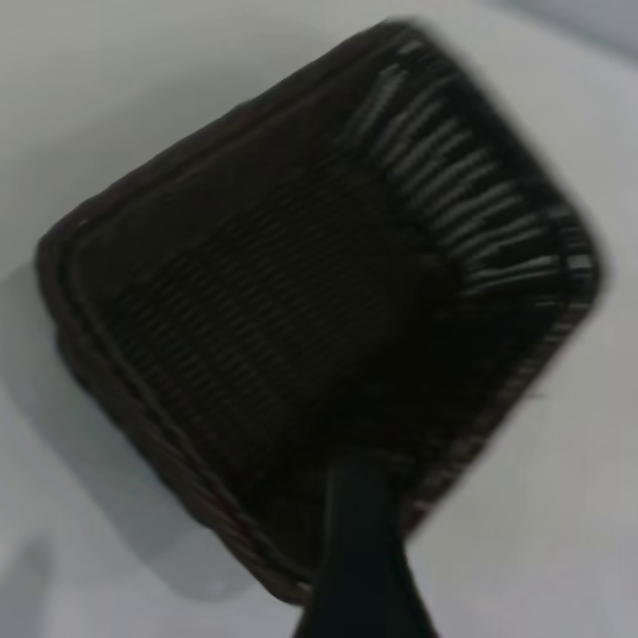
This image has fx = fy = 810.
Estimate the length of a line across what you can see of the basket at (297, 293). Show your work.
Physical size ≈ 20.2 cm
Edges: (199, 129), (462, 473)
Size in pixels = √((462 - 199)² + (473 - 129)²) = 433 px
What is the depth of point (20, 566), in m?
0.413
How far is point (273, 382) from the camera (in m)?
0.470
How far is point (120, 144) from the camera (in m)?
0.507
